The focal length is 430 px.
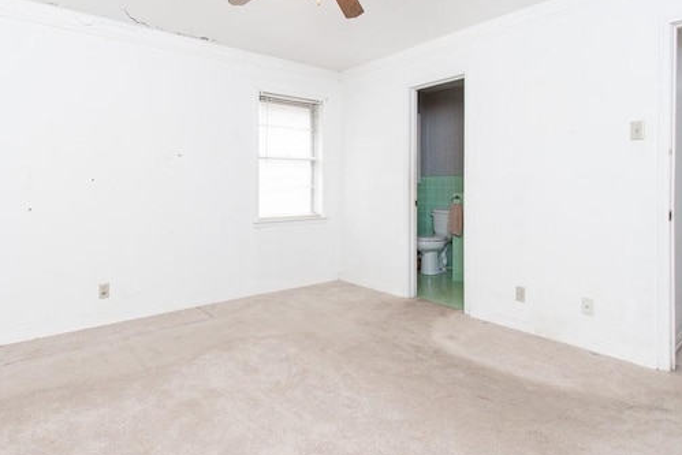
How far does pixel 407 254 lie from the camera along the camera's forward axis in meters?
4.10

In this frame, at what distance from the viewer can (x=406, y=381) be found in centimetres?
234

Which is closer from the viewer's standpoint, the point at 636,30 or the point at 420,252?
the point at 636,30

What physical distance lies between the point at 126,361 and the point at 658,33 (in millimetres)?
3660

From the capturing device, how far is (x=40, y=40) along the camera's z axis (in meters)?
2.93

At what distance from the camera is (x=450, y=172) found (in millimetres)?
5264

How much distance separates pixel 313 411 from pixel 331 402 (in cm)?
12

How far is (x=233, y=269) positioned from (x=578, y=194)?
288 cm

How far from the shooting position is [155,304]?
3565 mm

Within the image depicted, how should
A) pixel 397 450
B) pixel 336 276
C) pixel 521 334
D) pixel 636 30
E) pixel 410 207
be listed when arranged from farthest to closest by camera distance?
pixel 336 276 > pixel 410 207 > pixel 521 334 > pixel 636 30 > pixel 397 450

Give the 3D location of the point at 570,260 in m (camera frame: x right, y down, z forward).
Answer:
(1.53, 0.22, 2.89)

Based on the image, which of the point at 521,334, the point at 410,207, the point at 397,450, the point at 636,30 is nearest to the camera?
the point at 397,450

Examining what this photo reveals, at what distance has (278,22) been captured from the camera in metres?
3.23

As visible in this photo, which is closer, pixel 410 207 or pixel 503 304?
pixel 503 304

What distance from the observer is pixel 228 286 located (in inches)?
157

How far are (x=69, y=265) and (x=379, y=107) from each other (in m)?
3.00

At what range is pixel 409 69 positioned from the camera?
3914 millimetres

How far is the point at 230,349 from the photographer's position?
9.24ft

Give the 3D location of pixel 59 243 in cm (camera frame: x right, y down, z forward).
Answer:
(-202, 11, 308)

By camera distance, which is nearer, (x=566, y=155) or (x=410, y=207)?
(x=566, y=155)

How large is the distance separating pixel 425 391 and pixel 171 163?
267 cm

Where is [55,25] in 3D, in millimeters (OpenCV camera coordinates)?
(-1992, -1413, 2968)

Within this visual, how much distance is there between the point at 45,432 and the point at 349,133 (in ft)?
11.9
